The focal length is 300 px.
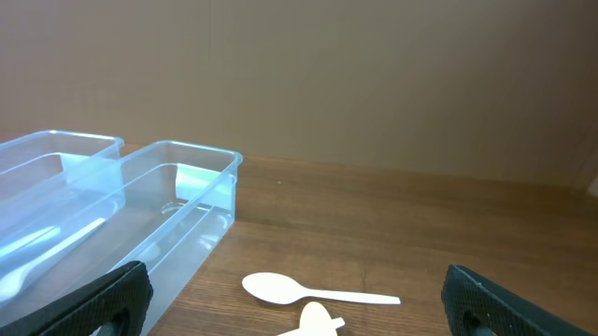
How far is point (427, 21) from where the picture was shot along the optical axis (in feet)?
1.65

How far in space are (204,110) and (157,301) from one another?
1.359ft

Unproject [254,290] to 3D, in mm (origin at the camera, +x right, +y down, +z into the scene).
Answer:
(-42, 125, 305)

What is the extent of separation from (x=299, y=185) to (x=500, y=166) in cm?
41.8

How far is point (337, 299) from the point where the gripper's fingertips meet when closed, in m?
0.25

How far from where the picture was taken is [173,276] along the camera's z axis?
289mm

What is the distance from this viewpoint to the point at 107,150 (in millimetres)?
384

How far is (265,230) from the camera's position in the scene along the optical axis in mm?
416

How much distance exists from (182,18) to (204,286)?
1.485 ft

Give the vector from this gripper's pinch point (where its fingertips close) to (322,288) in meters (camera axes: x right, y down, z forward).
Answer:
(0.029, 0.099, 0.236)

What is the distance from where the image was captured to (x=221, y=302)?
0.30 m

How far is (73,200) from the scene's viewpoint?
33.4 cm

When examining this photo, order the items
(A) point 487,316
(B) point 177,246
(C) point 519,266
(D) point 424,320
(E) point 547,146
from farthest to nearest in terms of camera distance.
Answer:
(E) point 547,146
(C) point 519,266
(D) point 424,320
(B) point 177,246
(A) point 487,316

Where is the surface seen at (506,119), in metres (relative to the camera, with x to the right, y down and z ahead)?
(0.398, -0.091, 0.568)

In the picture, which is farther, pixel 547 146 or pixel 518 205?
pixel 547 146

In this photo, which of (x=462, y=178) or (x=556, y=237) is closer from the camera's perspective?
(x=556, y=237)

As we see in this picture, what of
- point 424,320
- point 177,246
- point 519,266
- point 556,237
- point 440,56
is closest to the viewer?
point 177,246

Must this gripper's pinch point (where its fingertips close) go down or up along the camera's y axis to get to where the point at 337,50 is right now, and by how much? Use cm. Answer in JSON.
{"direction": "up", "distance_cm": 24.1}

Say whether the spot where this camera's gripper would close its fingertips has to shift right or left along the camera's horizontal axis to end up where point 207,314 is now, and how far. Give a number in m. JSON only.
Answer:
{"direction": "left", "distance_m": 0.085}

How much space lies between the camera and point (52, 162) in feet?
1.41

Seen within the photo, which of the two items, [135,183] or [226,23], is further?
[226,23]

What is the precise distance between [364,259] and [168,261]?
9.03 inches

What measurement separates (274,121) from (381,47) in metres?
0.24

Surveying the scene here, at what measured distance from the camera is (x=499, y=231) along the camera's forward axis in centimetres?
45.9

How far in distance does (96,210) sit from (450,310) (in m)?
0.41

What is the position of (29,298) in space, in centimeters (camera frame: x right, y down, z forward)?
(-25.8, 12.7, 29.1)

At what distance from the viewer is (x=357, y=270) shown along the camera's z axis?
0.36 meters
